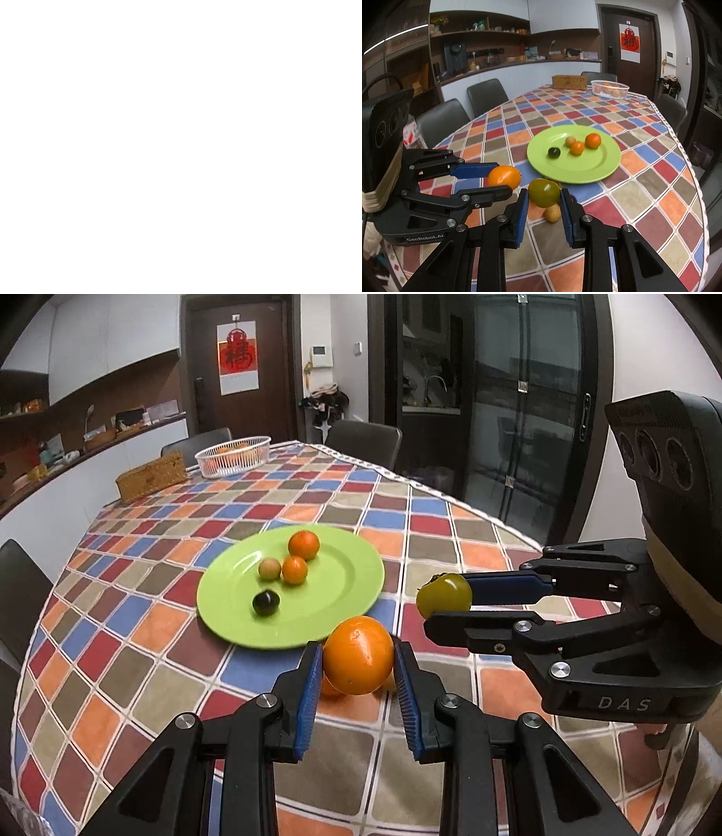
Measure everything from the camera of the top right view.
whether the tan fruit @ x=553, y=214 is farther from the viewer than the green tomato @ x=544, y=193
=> yes
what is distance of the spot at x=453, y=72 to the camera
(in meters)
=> Seen from the camera, the spot at x=453, y=72 lies at a depth of 1.023 meters.
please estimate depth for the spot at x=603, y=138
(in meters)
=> Looking through the camera, the spot at x=603, y=138 is about 0.339 meters away.
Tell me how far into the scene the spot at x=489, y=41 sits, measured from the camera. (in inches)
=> From where the picture was taken, the spot at x=489, y=41 is about 50.5 inches away.
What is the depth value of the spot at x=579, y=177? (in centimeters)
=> From the lens, the spot at x=579, y=177 is about 24.6 centimeters away.
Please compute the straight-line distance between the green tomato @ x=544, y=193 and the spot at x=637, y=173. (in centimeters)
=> The straight-line distance between the green tomato @ x=544, y=193 and the spot at x=637, y=173 is 25.1 centimeters.
